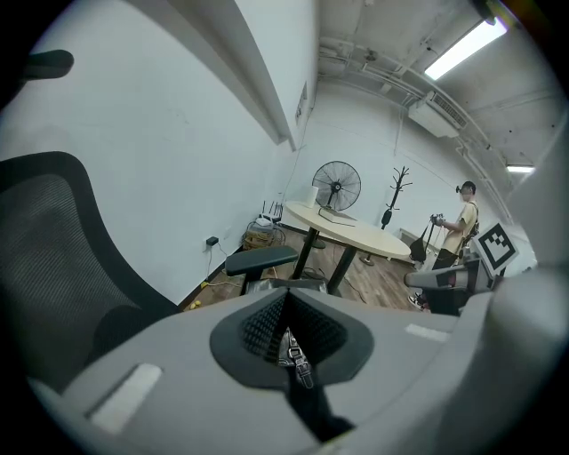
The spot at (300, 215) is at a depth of 0.703 m.
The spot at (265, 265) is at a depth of 0.393 m.
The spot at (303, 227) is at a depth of 2.586 m.
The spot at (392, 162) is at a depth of 1.923 m.
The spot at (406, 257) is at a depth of 0.561 m.
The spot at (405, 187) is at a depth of 2.003 m.
